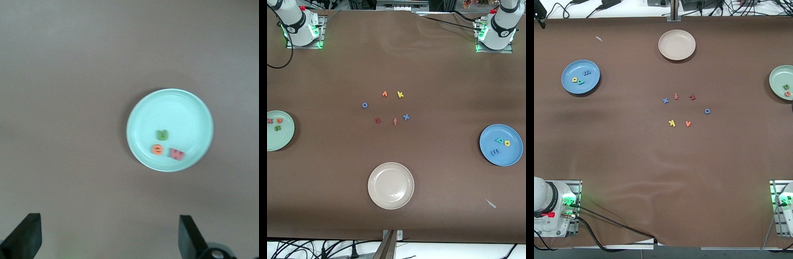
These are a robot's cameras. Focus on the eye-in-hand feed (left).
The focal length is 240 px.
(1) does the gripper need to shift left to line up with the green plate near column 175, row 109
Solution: Nope
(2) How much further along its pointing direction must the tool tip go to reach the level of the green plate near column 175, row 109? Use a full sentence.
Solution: Measured along the approach axis, the fingertips are short of the green plate near column 175, row 109 by 15.4 inches.
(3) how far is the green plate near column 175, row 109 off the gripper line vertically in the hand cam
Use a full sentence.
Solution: Relative to where the jaws point in the wrist view, the green plate near column 175, row 109 is 2.9 inches up.
